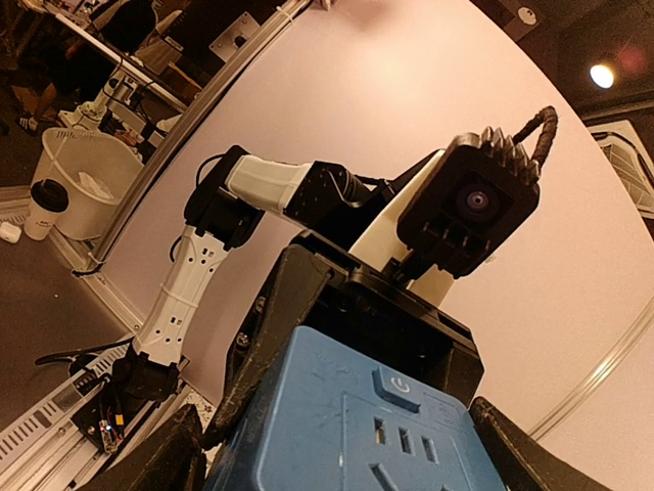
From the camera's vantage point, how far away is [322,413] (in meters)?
0.06

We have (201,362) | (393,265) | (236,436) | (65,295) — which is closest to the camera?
(236,436)

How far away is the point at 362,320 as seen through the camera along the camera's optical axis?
14.2cm

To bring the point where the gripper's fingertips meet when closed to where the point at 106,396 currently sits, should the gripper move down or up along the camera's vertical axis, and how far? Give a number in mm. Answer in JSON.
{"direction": "down", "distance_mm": 186}

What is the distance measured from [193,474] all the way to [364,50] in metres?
0.63

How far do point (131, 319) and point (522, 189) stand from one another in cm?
73.5

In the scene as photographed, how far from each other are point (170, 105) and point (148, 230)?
0.27 metres

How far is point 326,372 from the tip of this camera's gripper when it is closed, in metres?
0.03

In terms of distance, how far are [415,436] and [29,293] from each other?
0.67m

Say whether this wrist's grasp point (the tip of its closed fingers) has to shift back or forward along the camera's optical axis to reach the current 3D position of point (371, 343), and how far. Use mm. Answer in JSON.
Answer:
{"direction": "forward", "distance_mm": 51}

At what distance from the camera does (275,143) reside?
0.59 m

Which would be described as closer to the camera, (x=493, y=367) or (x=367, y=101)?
(x=367, y=101)

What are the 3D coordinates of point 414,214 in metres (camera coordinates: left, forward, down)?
(-0.030, 0.118, -0.010)

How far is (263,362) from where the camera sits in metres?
0.10

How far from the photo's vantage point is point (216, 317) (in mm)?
658

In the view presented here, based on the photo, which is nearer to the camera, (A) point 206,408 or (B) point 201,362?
(A) point 206,408

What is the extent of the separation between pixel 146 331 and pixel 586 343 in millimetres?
876

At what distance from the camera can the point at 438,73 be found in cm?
55.1

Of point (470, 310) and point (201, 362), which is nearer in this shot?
point (470, 310)

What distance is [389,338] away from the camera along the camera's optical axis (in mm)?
142

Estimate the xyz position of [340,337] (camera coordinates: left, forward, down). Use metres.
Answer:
(-0.005, 0.145, 0.040)

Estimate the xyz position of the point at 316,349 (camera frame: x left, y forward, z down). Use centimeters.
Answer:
(0.3, 8.1, 2.5)

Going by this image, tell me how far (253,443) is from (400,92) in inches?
23.82

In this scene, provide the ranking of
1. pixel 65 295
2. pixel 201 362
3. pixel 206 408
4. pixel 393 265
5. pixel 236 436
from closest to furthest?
pixel 236 436, pixel 393 265, pixel 65 295, pixel 206 408, pixel 201 362

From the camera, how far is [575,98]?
85.12 inches

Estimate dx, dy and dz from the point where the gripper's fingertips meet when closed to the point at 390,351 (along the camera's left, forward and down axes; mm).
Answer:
(-26, 51, -6)

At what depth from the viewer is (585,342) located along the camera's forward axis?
2.071 feet
